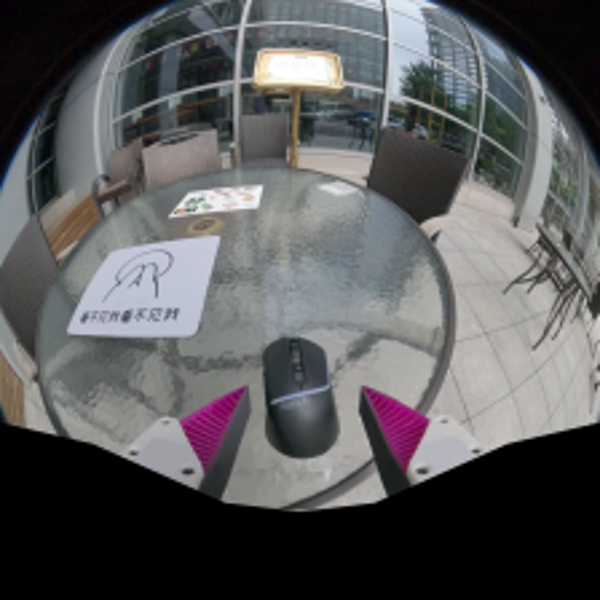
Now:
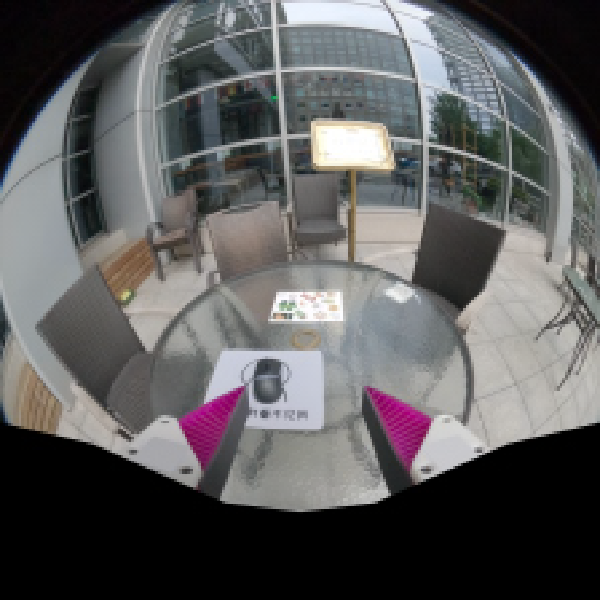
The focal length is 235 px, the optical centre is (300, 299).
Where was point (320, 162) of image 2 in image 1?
[261, 81]
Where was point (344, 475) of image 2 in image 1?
hidden
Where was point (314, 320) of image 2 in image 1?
[221, 209]
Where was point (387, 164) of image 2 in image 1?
[335, 84]
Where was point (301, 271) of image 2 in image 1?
[223, 177]
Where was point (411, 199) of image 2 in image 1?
[368, 149]
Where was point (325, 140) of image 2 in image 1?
[270, 64]
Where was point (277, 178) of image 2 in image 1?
[226, 122]
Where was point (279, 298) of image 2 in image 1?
[189, 197]
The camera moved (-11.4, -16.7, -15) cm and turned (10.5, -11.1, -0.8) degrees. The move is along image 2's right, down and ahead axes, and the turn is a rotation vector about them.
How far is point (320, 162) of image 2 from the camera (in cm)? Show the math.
In image 1: (261, 81)
Lens distortion: too large to triangulate
Depth by eye ≈ 102.3 cm
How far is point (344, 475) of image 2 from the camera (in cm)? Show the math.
In image 1: hidden, so can't triangulate
Depth by eye ≈ 32.1 cm
